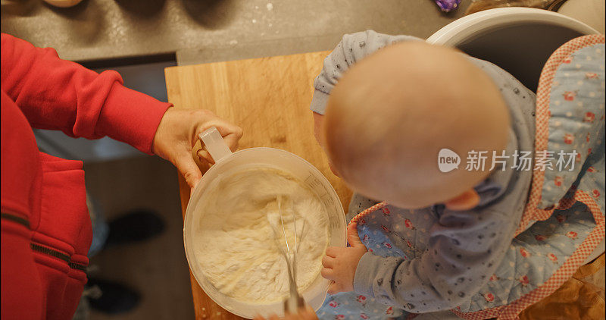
[INFO] farther from viewpoint point (434,59) vs the white bucket near (513,38): the white bucket near (513,38)
[INFO] depth reading for point (521,44): 0.613 meters
[INFO] closest to lens, point (354,274) or point (435,122): point (435,122)
[INFO] the white bucket near (513,38)–point (521,44) distance: 0.017 meters
